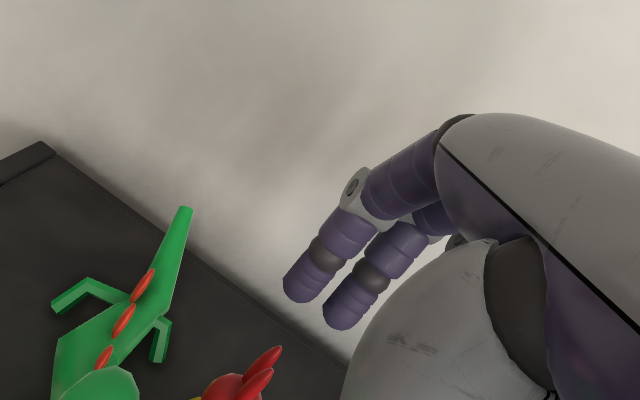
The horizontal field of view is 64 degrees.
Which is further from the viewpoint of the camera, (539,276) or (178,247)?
(178,247)

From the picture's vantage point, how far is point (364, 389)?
91 millimetres

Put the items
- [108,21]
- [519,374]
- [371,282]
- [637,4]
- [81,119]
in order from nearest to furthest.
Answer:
[519,374] < [371,282] < [637,4] < [108,21] < [81,119]

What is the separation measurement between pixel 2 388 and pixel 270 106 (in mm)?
179

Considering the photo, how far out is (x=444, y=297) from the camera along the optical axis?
8.2 cm

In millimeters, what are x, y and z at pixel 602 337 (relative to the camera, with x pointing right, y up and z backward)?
(34, -16, -61)

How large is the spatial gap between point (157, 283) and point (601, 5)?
244 mm

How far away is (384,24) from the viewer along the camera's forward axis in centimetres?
25.3

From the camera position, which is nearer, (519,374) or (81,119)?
(519,374)

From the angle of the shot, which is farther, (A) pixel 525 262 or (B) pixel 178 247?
(B) pixel 178 247

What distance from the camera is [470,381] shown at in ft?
0.256

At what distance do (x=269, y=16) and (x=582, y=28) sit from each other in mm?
150

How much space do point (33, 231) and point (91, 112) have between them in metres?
0.083

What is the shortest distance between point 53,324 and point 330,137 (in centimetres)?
16.5

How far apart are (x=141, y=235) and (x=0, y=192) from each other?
0.076 m

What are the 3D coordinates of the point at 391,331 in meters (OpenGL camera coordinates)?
(0.012, -0.022, -0.088)

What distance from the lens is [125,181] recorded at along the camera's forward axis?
32.5 centimetres

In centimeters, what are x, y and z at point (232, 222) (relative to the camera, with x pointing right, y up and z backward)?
(-5.5, -1.4, -32.3)

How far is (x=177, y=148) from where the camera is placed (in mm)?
307

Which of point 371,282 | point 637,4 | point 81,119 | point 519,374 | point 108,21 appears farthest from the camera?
point 81,119

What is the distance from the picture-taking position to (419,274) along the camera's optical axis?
9.1 cm

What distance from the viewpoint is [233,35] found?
0.270 m

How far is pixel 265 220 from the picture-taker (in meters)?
0.317
